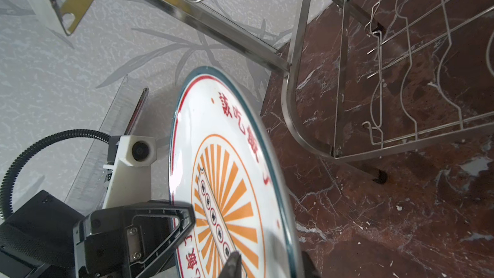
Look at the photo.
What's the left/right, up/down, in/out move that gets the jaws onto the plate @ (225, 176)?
left 2.4cm, up 0.5cm, forward 5.1cm
